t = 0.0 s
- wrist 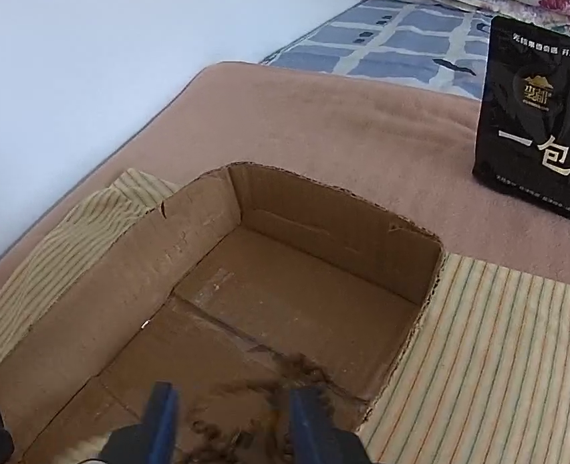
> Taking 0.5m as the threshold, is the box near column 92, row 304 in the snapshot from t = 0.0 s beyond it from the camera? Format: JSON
{"answer": false}
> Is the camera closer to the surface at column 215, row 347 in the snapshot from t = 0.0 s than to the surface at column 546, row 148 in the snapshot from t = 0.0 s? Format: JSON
{"answer": true}
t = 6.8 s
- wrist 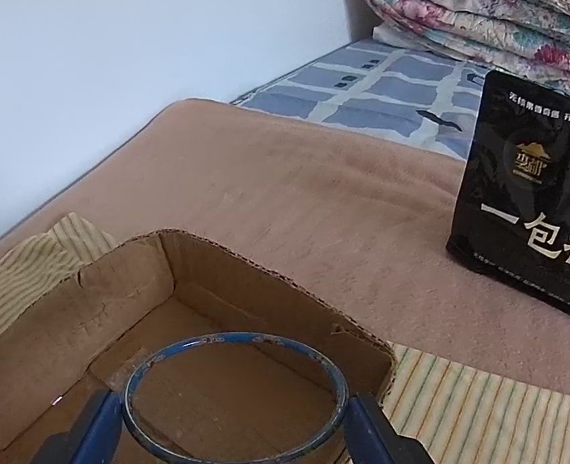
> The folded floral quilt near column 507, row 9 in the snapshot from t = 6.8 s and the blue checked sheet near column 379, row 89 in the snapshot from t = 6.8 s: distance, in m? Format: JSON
{"answer_m": 0.471}
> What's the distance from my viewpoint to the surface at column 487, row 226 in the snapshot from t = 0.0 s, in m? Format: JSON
{"answer_m": 0.310}
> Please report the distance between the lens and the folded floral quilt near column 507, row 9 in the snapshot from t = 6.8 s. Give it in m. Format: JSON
{"answer_m": 0.765}
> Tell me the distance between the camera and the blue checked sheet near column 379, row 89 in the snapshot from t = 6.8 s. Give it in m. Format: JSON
{"answer_m": 0.678}
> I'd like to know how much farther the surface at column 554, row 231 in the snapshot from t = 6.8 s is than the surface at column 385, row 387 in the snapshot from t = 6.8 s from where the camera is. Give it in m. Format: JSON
{"answer_m": 0.096}
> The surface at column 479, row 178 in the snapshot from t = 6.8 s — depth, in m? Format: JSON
{"answer_m": 0.276}
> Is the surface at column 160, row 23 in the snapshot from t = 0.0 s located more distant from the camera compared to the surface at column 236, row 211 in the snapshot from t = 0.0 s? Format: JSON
{"answer": true}
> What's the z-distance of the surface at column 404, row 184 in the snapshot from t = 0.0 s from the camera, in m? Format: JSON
{"answer_m": 0.357}
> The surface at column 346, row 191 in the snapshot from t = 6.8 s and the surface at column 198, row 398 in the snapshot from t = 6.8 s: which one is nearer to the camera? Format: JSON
{"answer": "surface at column 198, row 398 in the snapshot from t = 6.8 s"}
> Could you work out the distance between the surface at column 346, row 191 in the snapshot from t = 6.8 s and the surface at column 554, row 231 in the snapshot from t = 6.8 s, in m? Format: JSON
{"answer_m": 0.198}
